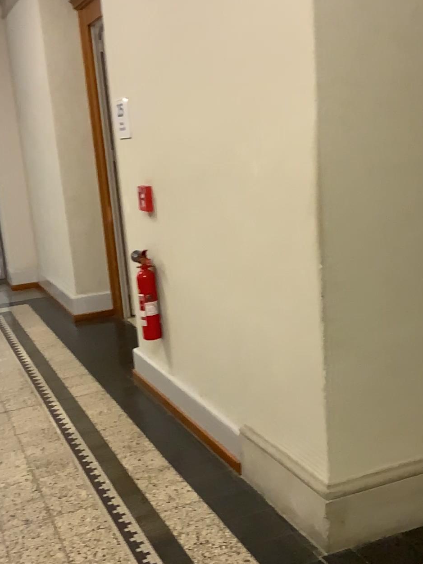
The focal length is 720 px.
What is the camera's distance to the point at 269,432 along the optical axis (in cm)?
290

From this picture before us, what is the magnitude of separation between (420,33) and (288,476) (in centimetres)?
165

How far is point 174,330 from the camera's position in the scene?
3.82 metres

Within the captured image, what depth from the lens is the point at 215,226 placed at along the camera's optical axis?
3146 millimetres

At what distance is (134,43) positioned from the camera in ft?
12.5

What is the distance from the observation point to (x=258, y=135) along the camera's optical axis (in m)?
2.64

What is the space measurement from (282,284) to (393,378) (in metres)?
0.53

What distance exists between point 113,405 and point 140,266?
0.85 metres

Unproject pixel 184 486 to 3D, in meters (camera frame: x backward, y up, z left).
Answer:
(-3.11, -0.90, 0.12)

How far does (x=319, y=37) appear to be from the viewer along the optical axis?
226 centimetres

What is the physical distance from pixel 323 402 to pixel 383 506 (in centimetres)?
50

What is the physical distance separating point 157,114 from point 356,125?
147cm

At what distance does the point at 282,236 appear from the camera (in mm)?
2569

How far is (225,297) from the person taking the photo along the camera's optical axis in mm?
3157

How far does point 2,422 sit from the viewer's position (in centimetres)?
403

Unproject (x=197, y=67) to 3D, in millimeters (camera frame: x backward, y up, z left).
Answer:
(-3053, 896, 58)

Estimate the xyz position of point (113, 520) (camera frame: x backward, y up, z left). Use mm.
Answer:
(-2870, -971, 399)
